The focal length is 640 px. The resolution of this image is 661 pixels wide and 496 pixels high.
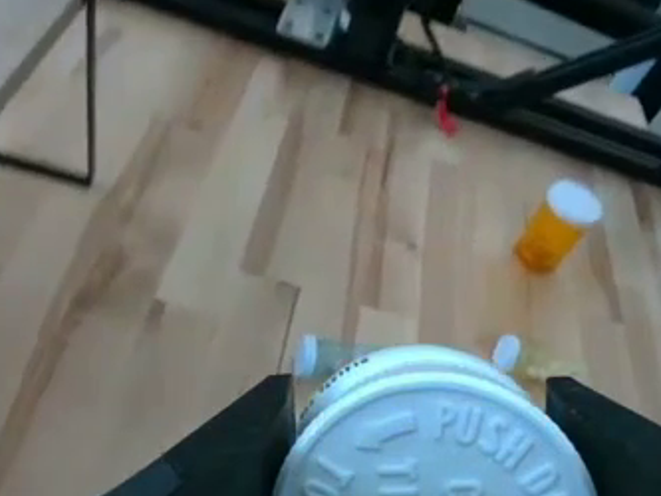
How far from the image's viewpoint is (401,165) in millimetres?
567

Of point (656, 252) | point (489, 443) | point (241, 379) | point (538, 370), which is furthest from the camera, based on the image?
point (656, 252)

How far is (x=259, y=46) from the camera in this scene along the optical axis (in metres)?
0.628

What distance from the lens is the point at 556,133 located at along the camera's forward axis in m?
0.650

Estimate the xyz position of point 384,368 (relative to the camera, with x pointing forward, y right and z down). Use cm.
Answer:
(8.9, 0.8, 1.7)

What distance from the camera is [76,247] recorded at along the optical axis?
0.414 metres

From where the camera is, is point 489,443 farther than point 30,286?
No

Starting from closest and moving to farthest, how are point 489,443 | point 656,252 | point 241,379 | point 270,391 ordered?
point 489,443, point 270,391, point 241,379, point 656,252

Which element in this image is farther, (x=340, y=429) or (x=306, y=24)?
(x=306, y=24)

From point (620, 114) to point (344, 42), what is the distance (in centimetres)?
33.8

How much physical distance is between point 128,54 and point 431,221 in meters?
0.291

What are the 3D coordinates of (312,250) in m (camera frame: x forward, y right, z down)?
(0.469, -0.012, 0.003)

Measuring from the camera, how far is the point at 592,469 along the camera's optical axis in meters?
0.083

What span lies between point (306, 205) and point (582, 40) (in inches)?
22.21

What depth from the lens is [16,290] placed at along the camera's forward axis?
381 mm

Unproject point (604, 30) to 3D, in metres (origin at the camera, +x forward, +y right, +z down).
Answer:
(0.838, 0.357, -0.282)

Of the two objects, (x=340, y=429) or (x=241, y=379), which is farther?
(x=241, y=379)

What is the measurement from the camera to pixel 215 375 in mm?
378

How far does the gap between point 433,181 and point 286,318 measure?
21.4 cm

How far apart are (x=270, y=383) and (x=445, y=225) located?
1.449ft

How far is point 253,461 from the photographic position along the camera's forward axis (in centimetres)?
8.0

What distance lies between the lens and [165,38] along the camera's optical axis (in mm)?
593

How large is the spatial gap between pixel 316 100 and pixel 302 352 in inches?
11.23
